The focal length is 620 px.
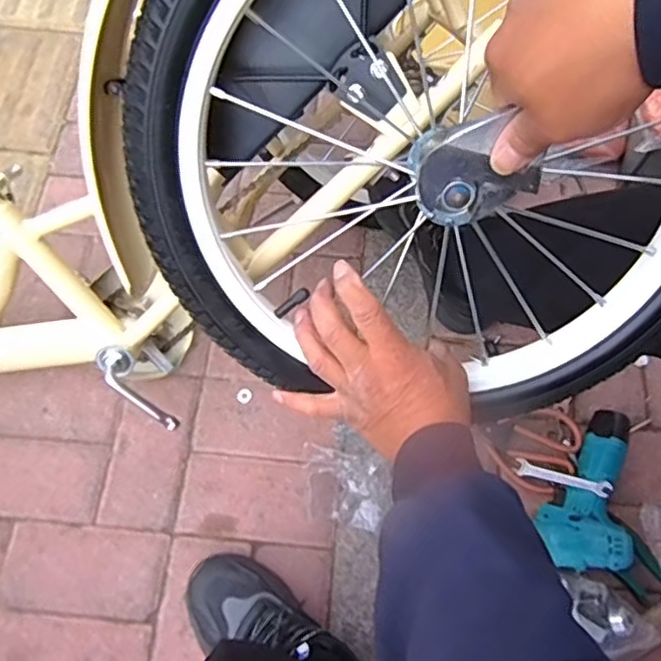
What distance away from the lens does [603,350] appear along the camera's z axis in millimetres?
483

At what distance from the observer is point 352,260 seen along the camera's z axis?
90.7 centimetres

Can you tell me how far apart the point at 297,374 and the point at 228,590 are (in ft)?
1.07

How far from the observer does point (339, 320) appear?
468 mm

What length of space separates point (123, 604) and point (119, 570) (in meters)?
0.04

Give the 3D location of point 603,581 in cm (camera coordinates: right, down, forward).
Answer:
(32.9, 30.2, 75.1)

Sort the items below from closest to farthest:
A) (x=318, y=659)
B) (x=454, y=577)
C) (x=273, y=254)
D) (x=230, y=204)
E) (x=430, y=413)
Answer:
(x=454, y=577) → (x=430, y=413) → (x=273, y=254) → (x=318, y=659) → (x=230, y=204)

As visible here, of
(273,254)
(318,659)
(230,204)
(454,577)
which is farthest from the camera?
(230,204)

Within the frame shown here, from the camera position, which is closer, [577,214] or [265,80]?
[265,80]

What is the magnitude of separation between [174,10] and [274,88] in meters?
0.11

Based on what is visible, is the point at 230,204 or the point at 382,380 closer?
the point at 382,380

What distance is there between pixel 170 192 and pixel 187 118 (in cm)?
5.1

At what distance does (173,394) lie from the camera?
2.706ft

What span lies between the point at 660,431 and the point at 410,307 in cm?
37.0

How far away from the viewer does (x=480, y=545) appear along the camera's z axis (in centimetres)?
34.5

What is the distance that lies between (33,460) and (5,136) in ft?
1.62

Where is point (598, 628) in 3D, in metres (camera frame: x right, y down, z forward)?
(0.303, 0.336, 0.704)

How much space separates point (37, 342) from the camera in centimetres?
75.5

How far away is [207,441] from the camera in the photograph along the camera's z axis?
80.8 cm

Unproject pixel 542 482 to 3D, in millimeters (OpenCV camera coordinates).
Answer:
(264, 188, 771)

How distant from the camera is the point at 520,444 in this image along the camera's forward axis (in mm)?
802

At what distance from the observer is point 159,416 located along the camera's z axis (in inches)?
28.88

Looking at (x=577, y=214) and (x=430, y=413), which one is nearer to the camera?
(x=430, y=413)
